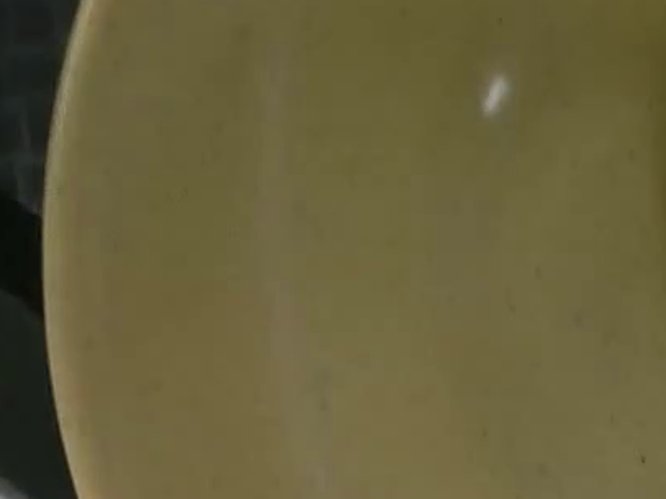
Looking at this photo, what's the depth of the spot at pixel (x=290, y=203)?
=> 0.239 m
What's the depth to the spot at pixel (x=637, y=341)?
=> 0.279 m
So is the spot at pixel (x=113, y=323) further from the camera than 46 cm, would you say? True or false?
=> False
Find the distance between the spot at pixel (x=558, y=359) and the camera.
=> 0.274 m
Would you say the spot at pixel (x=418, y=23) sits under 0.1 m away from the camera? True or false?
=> False
